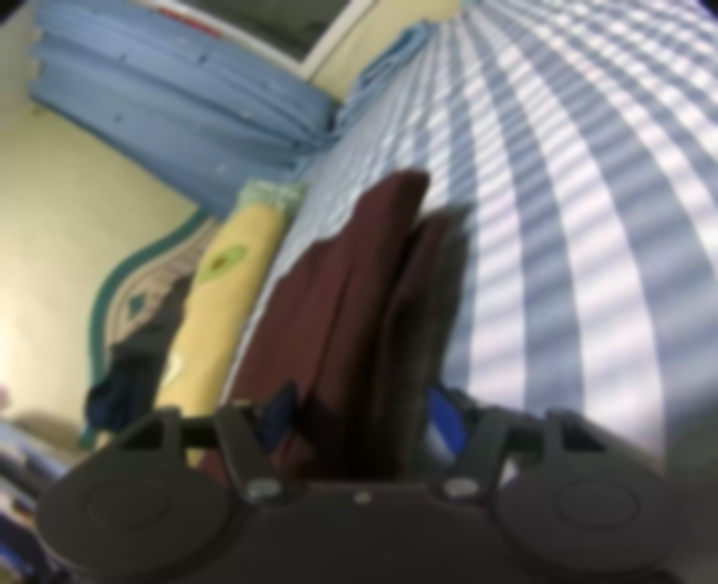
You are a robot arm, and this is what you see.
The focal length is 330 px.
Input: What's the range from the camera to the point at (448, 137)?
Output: Approximately 31.8 cm.
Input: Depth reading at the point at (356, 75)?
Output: I'd say 103.6 cm.
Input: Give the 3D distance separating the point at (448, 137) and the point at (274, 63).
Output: Approximately 121.6 cm.
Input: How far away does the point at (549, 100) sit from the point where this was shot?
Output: That's 19.8 cm.
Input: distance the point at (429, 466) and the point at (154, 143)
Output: Just about 183.8 cm.
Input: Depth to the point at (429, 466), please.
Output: It's 13.2 cm away.
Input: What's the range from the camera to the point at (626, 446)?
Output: It's roughly 8.0 cm from the lens.
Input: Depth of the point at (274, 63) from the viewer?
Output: It's roughly 107.5 cm from the lens.
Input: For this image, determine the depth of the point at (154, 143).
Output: It's 129.8 cm away.
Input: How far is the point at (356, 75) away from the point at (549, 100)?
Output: About 111.1 cm, straight-line.
